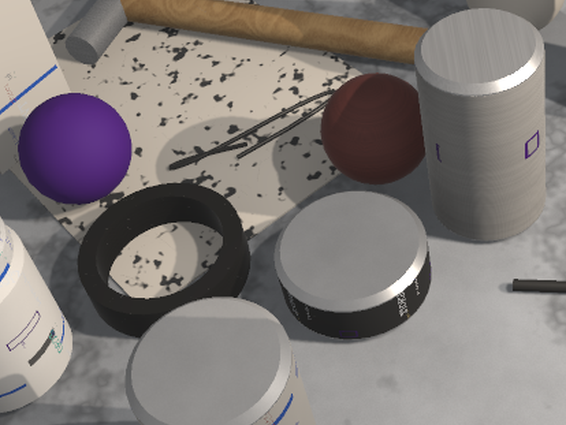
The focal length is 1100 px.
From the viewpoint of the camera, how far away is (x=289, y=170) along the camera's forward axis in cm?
69.1

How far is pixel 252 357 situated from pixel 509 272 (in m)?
0.200

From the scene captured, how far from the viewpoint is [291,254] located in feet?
1.972

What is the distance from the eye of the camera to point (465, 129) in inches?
21.94

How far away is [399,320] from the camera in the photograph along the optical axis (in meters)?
0.591

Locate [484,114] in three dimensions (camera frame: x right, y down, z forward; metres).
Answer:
(0.101, -0.049, 0.547)

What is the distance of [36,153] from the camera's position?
65.8cm

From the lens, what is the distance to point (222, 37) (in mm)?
791

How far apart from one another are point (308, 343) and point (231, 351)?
0.444 ft

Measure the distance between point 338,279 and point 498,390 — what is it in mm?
101

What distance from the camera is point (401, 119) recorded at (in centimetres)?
62.2

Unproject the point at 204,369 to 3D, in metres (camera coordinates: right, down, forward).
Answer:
(-0.034, 0.067, 0.470)

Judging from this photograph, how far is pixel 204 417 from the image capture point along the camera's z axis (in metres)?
0.454
